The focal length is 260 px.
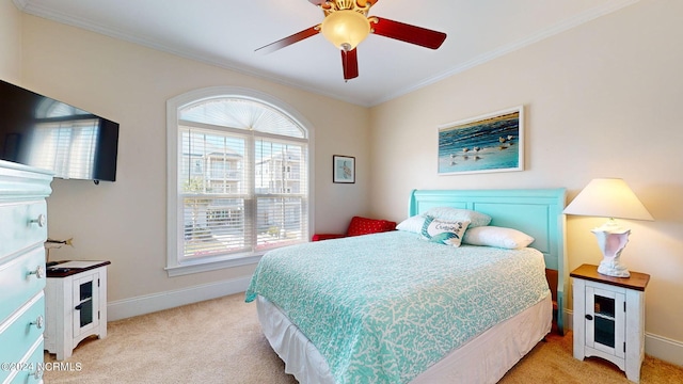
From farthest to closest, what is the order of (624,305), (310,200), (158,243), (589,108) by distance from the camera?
1. (310,200)
2. (158,243)
3. (589,108)
4. (624,305)

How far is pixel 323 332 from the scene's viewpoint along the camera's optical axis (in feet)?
4.44

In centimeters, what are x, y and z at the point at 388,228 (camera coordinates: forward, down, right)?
(374, 52, 67)

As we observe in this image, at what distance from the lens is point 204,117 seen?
3055mm

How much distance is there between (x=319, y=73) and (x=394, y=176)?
1812 millimetres

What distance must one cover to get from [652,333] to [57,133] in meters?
4.69

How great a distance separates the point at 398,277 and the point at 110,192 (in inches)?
108

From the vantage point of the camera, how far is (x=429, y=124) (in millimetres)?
3523

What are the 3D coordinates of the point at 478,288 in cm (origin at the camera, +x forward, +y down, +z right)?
(157, 57, 81)

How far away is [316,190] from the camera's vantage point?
387 cm

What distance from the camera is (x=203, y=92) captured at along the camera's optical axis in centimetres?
297

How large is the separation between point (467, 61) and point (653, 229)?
2236 millimetres

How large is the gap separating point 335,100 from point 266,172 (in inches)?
62.2

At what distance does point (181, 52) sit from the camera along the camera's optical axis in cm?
283

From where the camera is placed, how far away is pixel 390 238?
269 centimetres

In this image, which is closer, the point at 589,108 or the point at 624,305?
the point at 624,305

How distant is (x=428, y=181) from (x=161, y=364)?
3239 millimetres

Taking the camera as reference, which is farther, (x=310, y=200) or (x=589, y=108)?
(x=310, y=200)

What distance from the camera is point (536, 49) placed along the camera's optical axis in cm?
256

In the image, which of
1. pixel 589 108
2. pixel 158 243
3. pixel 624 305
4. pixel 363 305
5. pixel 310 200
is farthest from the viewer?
pixel 310 200

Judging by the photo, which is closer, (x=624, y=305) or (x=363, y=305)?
(x=363, y=305)

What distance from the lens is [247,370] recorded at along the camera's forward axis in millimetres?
1817

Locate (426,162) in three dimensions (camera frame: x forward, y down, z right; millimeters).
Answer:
(3561, -395, 1141)
